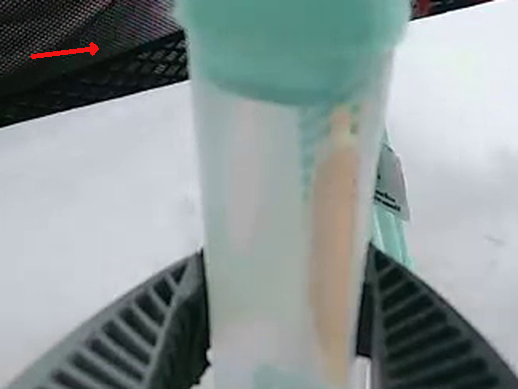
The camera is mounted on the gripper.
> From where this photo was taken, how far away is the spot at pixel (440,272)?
362 millimetres
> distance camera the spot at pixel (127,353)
110 millimetres
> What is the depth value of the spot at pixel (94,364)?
107 millimetres
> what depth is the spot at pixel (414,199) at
413 millimetres
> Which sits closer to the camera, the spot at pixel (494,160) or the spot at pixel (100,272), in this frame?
The spot at pixel (100,272)
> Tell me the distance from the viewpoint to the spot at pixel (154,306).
122 millimetres
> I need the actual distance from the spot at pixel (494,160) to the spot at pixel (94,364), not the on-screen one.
376 millimetres
